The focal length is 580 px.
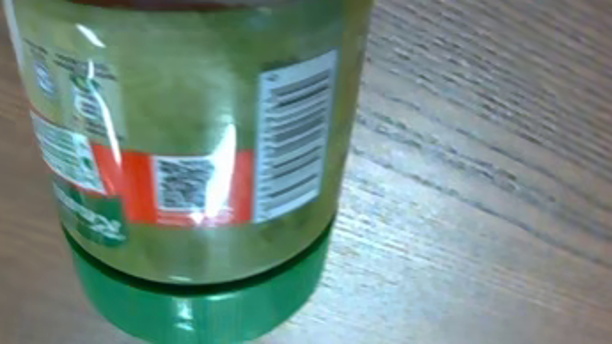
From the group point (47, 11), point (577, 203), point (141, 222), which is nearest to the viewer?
point (47, 11)

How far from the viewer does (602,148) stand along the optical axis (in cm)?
18.9

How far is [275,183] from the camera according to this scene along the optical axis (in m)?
0.10

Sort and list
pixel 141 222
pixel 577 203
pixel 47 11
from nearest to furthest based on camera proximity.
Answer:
pixel 47 11, pixel 141 222, pixel 577 203

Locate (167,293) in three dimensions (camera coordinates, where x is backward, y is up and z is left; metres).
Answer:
(-0.108, -0.023, 0.027)

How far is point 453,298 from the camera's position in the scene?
231 millimetres

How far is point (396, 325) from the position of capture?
0.24m

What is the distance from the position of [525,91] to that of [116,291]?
0.12m

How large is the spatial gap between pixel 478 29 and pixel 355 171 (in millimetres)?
54

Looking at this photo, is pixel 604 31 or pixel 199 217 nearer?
pixel 199 217

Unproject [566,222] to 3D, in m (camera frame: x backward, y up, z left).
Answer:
(-0.209, -0.017, -0.086)

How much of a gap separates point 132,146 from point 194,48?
0.064ft

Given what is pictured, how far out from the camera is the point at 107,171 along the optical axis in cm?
9.1

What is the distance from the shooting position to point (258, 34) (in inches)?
3.17

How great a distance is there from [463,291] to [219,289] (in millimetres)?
143

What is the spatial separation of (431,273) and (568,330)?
0.232 feet

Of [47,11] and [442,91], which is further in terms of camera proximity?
[442,91]

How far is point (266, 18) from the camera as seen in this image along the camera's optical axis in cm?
8.0

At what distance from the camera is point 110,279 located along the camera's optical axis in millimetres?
108

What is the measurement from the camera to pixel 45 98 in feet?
0.28

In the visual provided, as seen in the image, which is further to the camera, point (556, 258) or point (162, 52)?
point (556, 258)

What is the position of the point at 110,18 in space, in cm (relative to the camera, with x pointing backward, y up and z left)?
(-7.4, 2.1, 2.6)
